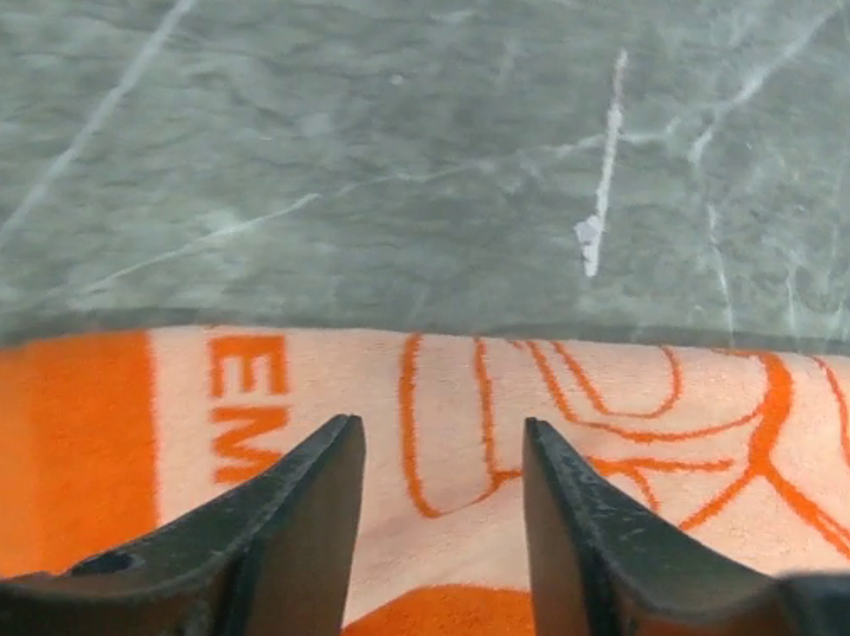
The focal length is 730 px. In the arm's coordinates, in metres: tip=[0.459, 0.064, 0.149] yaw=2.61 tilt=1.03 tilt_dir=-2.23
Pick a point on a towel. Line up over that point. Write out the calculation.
Towel: at (822, 463)
Going straight down, the gripper lands at: (385, 435)
Offset right in the image: about 0.190 m
Offset up in the image: about -0.011 m
Image right, in the arm's axes = (cos(yaw), sin(yaw)) = (cos(2.61), sin(2.61)) = (-0.862, 0.507)
Image up, in the arm's axes = (-sin(yaw), cos(yaw)) = (-0.507, -0.862)
Move = offset right * image right + offset up * image up = 0.190 * (-0.862, 0.507) + (-0.011) * (-0.507, -0.862) = (-0.158, 0.106) m
Target = tip + move = (0.459, 0.064) + (-0.158, 0.106) = (0.301, 0.170) m
Distance to move = sqrt((-0.158)^2 + 0.106^2) = 0.190 m
Lined up to begin with (within 0.02 m)? 0.190 >= 0.02, so no
